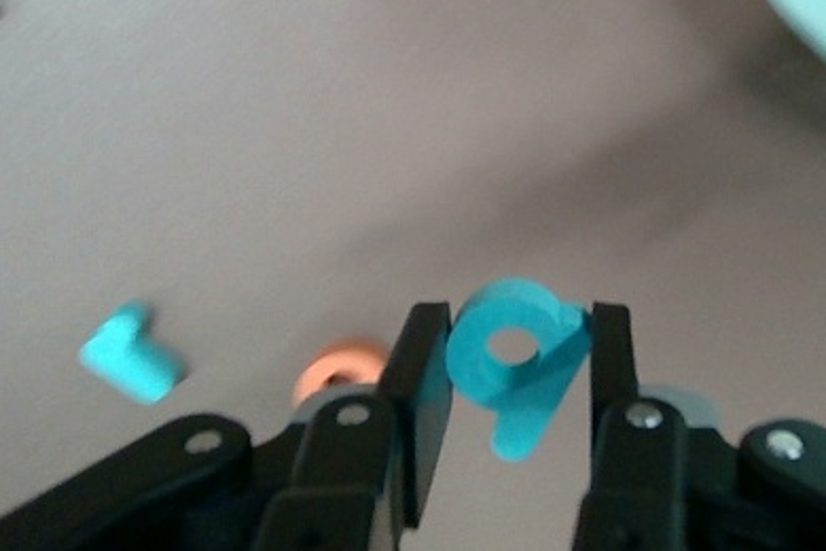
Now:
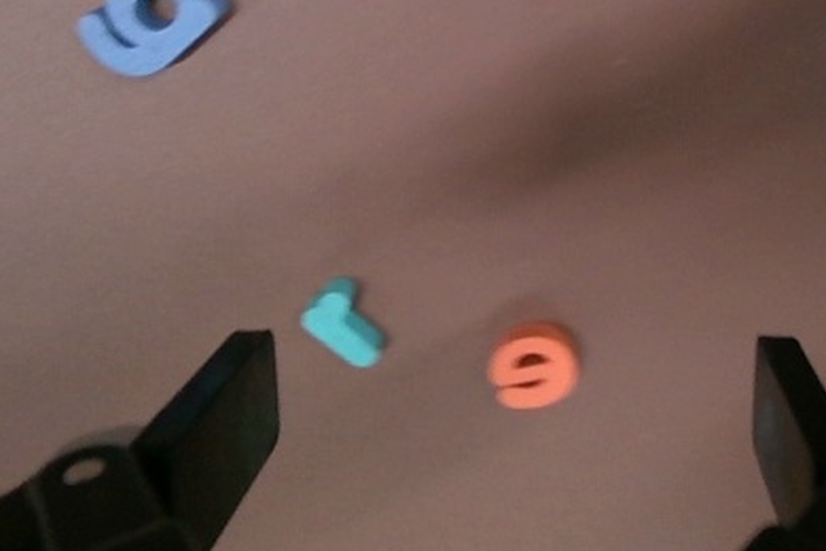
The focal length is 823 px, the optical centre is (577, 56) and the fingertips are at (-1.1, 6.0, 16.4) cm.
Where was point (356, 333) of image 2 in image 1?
[146, 359]
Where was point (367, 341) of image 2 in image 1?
[158, 367]
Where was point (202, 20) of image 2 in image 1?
out of view
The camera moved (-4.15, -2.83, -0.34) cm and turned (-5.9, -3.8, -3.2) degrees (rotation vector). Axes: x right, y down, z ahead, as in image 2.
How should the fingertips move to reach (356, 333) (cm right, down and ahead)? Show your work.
Match in image 1: (146, 359)
Lens distortion: small
Corrected for the turn = (146, 359) rotated by (5.9, 3.8, 3.2) degrees = (212, 237)
Disparity in x = 212 - 356 = -144 px
Pixels from centre = 212 - 577 = -365 px
Depth = (focal length * move right - pixels from centre * move ahead) / disparity = (823 * (-4.15) - (-365) * (-0.34)) / (-144) = (-3415.45 - 124.1) / (-144) = -3539.55 / (-144) = 24.6 cm
Right of the camera = (x - centre x) * depth / focal length = (356 - 577) * 24.6 / 823 = -6.6 cm
Down from the camera = (y - centre y) * depth / focal length = (333 - 56) * 24.6 / 823 = 8.3 cm
From the fingertips = (right, down, depth) - fingertips = (-6.6, 8.3, 24.6) - (-1.1, 6.0, 16.4) = (-5.5, 2.3, 8.2) cm
If I closed now, would that point be between the fingertips? no
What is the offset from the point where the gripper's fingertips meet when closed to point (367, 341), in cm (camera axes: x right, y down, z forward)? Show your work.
Match in image 1: (158, 367)
Lens distortion: small
Corrected for the turn = (158, 367) rotated by (5.9, 3.8, 3.2) degrees = (223, 245)
Disparity in x = 223 - 367 = -144 px
Pixels from centre = 223 - 577 = -354 px
Depth = (focal length * move right - pixels from centre * move ahead) / disparity = (823 * (-4.15) - (-354) * (-0.34)) / (-144) = (-3415.45 - 120.36) / (-144) = -3535.81 / (-144) = 24.6 cm
Right of the camera = (x - centre x) * depth / focal length = (367 - 577) * 24.6 / 823 = -6.3 cm
Down from the camera = (y - centre y) * depth / focal length = (341 - 56) * 24.6 / 823 = 8.5 cm
From the fingertips = (right, down, depth) - fingertips = (-6.3, 8.5, 24.6) - (-1.1, 6.0, 16.4) = (-5.2, 2.5, 8.2) cm
If I closed now, would that point be between the fingertips? no
